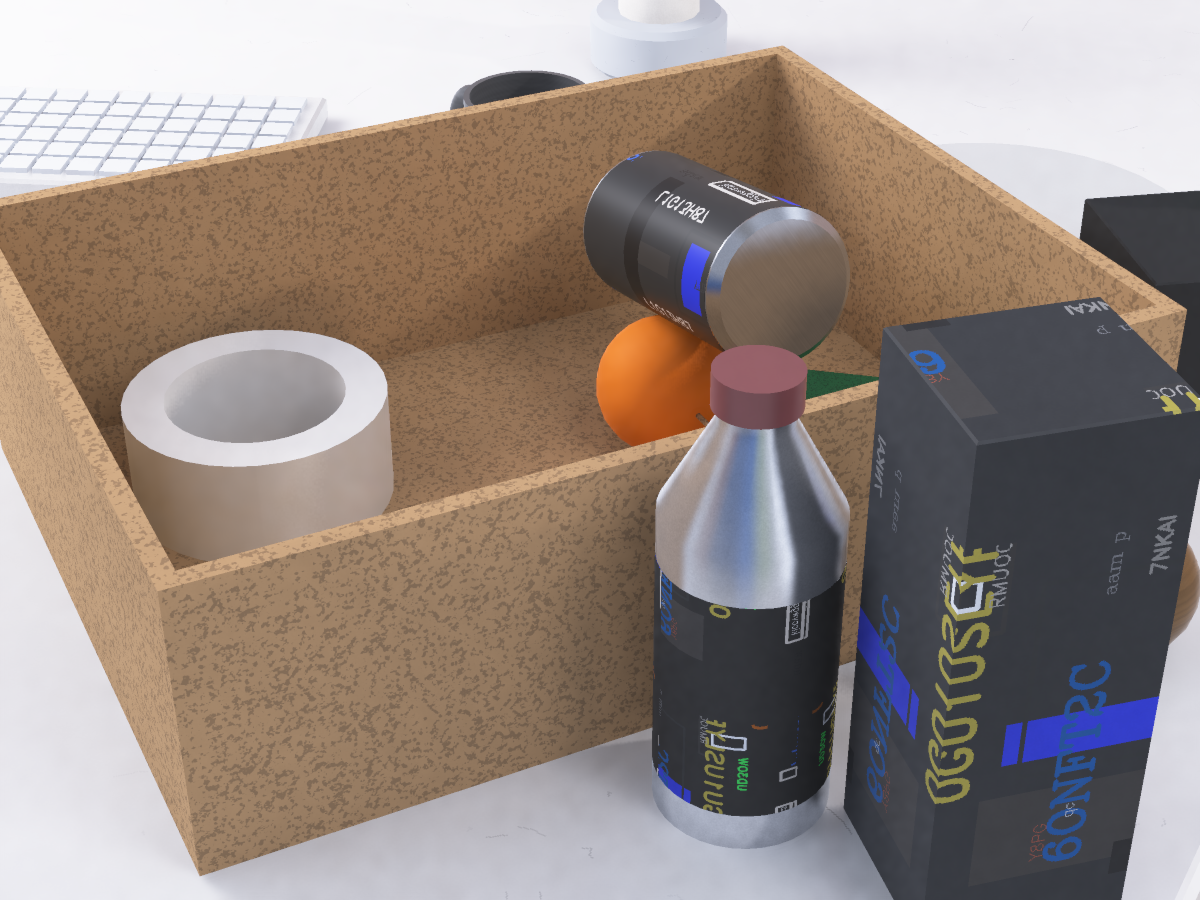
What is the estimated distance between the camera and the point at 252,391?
35.54 inches

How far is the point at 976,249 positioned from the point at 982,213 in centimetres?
1.8

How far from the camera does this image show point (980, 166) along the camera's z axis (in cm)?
113.5

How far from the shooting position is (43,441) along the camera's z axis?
0.79m

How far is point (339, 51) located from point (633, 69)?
0.20 meters

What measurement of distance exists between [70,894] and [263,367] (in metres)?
0.28

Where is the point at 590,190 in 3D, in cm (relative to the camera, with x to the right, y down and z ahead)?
(-0.5, -12.5, 98.5)

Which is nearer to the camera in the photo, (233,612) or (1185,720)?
(233,612)

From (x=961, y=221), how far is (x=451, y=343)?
256 mm

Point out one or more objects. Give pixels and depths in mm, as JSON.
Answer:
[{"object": "bottle", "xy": [748, 613], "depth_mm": 649}, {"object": "can", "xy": [716, 254], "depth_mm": 799}]

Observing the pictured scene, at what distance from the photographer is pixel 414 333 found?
98.0 cm

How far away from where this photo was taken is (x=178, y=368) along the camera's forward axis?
0.88 m

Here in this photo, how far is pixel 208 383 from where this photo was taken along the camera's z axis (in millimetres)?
890

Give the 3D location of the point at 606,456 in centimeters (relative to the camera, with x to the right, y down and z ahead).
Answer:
(0.2, 0.2, 69.2)

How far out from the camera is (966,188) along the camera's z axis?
0.88m

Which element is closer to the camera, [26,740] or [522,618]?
[522,618]

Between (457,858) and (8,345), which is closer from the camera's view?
(457,858)

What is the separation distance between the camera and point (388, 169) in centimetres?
93.0
